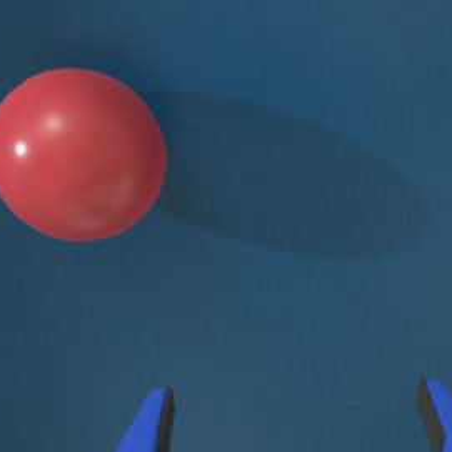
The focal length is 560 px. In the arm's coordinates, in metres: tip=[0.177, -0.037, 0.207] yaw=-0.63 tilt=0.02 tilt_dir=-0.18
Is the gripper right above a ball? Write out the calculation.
Ball: at (75, 154)
Spot straight below the gripper: (271, 194)
Gap right in the image ~ -0.069 m
Gap up in the image ~ 0.047 m
Image right, in the arm's axes = (cos(yaw), sin(yaw)) = (cos(-0.63), sin(-0.63)) = (0.808, -0.589)
Image up, in the arm's axes = (-sin(yaw), cos(yaw)) = (0.589, 0.808)
Move = gap right * image right + gap up * image up = -0.069 * (0.808, -0.589) + 0.047 * (0.589, 0.808) = (-0.028, 0.079) m
Target = tip + move = (0.177, -0.037) + (-0.028, 0.079) = (0.149, 0.042) m
Length of the move = sqrt((-0.028)**2 + 0.079**2) = 0.084 m
Lined up (within 0.02 m)? 0.084 >= 0.02, so no
